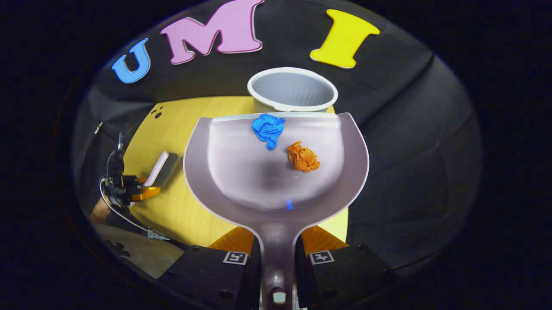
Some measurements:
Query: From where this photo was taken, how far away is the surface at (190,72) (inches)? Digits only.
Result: 15.3
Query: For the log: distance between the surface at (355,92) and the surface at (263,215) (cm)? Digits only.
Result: 59.5
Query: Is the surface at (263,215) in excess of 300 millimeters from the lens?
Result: No
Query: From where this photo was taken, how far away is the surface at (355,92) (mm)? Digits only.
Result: 445
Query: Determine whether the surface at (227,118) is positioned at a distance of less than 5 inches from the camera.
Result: No
